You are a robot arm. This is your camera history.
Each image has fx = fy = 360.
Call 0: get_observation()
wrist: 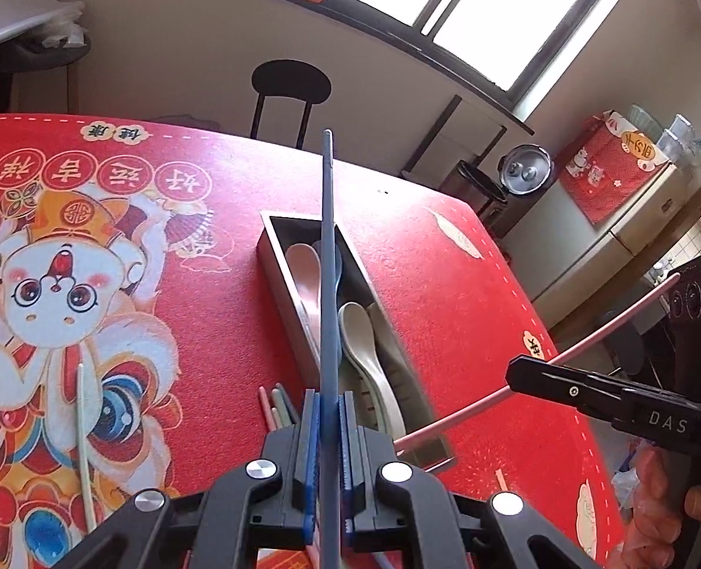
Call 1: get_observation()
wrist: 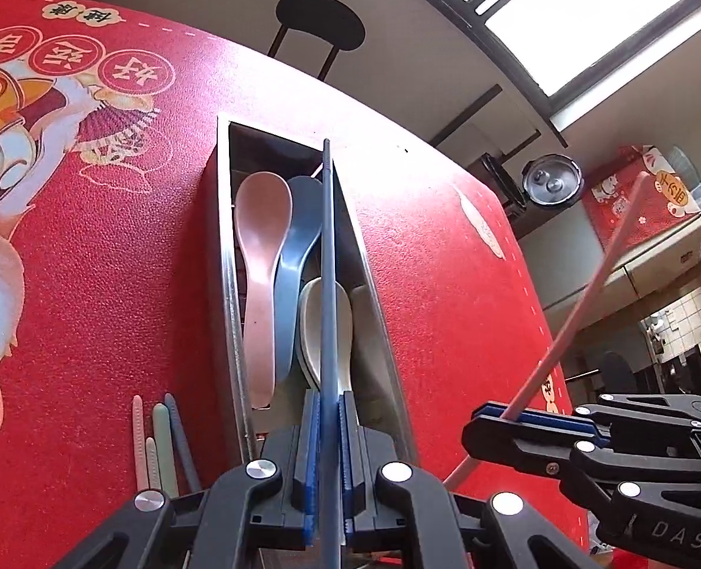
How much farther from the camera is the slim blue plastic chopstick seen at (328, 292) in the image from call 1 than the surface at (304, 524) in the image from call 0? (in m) 0.081 m.
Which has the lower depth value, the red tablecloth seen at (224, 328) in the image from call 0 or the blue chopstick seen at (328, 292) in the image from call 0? The blue chopstick.
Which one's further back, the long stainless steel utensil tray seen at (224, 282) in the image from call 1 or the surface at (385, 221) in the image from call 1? The surface at (385, 221) in the image from call 1.
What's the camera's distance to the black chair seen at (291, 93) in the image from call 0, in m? About 0.903 m.
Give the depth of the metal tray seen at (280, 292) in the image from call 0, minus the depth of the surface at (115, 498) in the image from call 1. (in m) 0.222 m.
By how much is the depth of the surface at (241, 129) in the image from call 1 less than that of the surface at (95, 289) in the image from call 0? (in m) 0.037 m.
